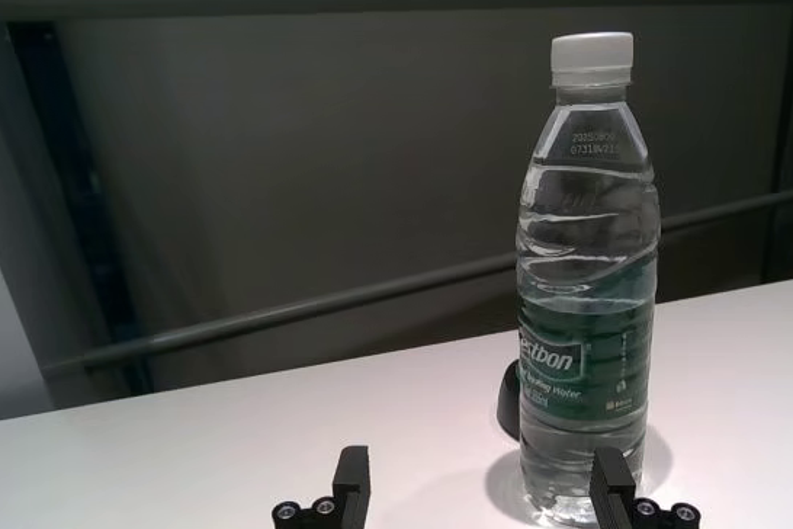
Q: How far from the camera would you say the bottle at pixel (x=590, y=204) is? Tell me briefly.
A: Looking through the camera, the bottle at pixel (x=590, y=204) is about 22.6 centimeters away.
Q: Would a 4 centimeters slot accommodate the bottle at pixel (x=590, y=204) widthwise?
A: No
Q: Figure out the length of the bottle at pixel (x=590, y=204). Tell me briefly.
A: The physical length of the bottle at pixel (x=590, y=204) comes to roughly 22.5 centimeters.
